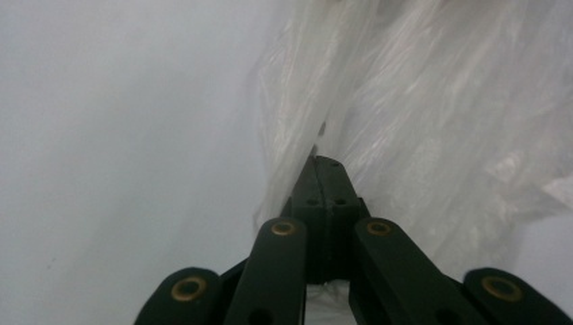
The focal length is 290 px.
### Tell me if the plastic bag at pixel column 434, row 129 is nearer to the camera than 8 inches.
Yes.

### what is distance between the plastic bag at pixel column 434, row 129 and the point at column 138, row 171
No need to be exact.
6 inches.

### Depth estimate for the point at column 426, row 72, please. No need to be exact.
6 inches.

